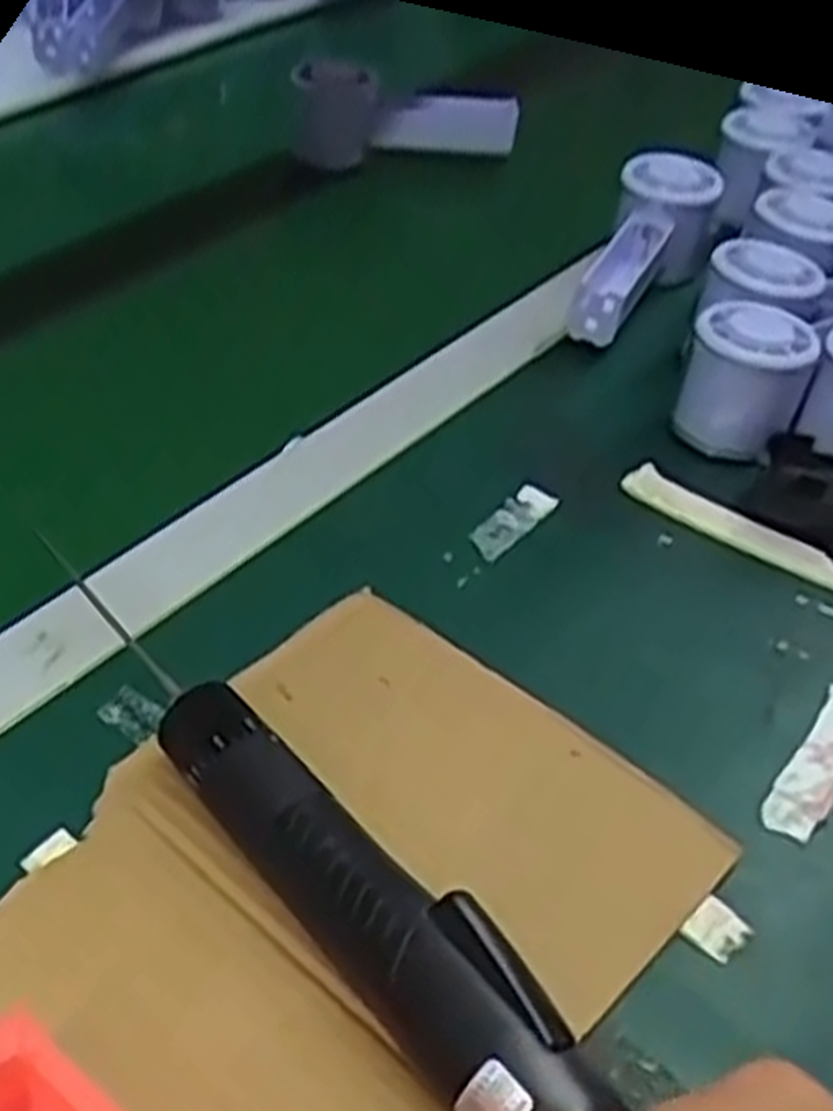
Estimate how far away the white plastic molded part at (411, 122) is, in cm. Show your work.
Edges: (296, 111), (520, 111)
Actual span ≈ 14.0 cm
Span in the image = 520 - 296 = 224 px
Focal length ≈ 1230 px
Depth = focal length × actual span / span in the image = 1230 × 14.0 / 224 = 76.9 cm
